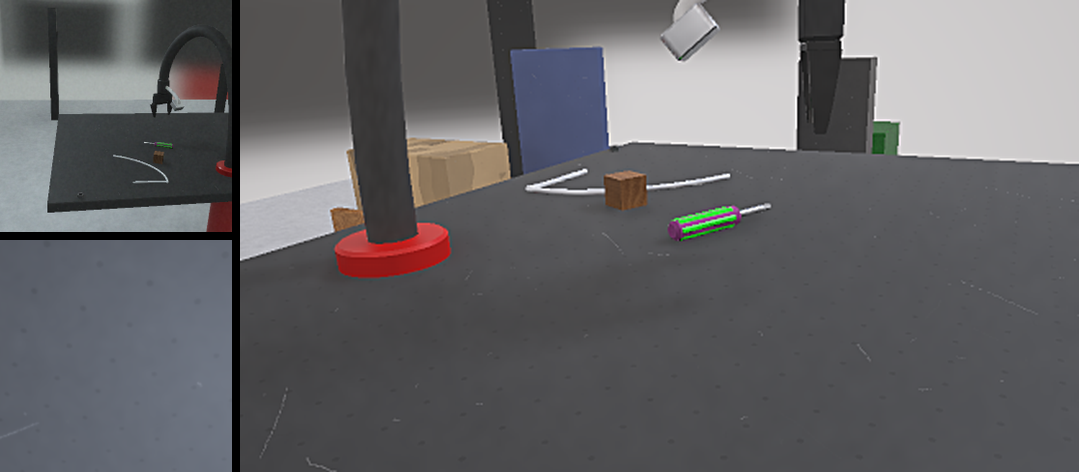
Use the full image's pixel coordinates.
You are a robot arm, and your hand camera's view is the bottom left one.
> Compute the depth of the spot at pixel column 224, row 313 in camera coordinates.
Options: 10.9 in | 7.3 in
7.3 in
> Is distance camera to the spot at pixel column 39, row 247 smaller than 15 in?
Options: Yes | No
Yes
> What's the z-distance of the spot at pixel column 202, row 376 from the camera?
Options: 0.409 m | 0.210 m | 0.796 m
0.210 m
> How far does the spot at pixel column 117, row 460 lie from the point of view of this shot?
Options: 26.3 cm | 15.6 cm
26.3 cm
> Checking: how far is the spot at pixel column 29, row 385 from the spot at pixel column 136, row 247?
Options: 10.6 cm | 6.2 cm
10.6 cm
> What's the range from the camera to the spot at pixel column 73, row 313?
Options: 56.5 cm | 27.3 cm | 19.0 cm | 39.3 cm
19.0 cm
